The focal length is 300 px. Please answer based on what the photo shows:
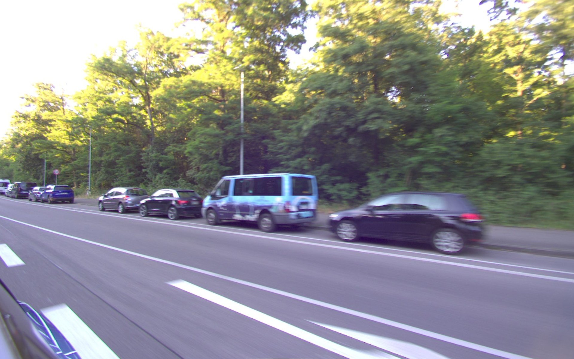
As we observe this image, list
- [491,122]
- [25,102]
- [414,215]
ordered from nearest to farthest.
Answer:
[414,215] → [491,122] → [25,102]

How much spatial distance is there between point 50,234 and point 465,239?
1191cm

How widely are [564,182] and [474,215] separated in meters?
6.99

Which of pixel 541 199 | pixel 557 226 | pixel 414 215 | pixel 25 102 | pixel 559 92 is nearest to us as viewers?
pixel 414 215

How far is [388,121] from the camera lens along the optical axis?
13325 millimetres

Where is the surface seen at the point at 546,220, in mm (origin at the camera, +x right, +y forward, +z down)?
(8918, 10057, 1364)

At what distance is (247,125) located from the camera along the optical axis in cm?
2114

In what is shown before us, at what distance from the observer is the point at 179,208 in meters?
13.6

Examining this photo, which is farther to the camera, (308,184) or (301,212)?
(308,184)

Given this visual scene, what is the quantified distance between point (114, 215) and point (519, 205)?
19.0 metres

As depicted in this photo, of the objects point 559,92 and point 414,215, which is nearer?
point 414,215

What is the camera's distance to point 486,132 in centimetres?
1565

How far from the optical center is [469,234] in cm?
697

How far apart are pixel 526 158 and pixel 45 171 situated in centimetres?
6457

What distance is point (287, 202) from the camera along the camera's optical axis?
972 centimetres

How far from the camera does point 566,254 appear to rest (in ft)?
23.2

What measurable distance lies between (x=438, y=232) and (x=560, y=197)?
7.85 meters

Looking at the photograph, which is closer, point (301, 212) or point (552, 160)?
point (301, 212)

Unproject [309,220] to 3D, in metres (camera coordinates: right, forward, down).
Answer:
(0.94, 10.40, 1.42)

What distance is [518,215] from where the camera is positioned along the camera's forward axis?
36.5 ft

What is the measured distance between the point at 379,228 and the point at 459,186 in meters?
7.80

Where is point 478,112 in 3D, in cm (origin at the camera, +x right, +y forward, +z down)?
(977, 1491, -321)

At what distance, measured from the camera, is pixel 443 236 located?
7047 mm
